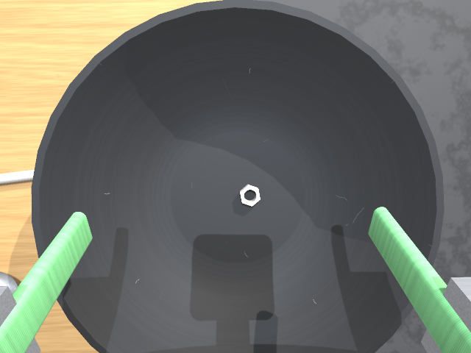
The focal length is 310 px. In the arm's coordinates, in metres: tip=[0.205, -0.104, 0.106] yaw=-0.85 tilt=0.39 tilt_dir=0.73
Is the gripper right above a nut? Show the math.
Nut: at (252, 201)
Going straight down, the gripper lands at: (231, 196)
Offset right in the image ≈ 0.011 m
Offset up in the image ≈ -0.001 m
Image right, in the arm's axes = (cos(yaw), sin(yaw)) = (cos(-0.85), sin(-0.85)) = (0.660, -0.751)
Image up, in the arm's axes = (-sin(yaw), cos(yaw)) = (0.751, 0.660)
Move = offset right × image right + offset up × image up = 0.011 × (0.660, -0.751) + (-0.001) × (0.751, 0.660) = (0.007, -0.009) m
New position = tip + move = (0.205, -0.104) + (0.007, -0.009) = (0.212, -0.113) m
Length of the move = √(0.007² + (-0.009)²) = 0.011 m
Lined up (within 0.02 m)? 0.011 < 0.02, so yes
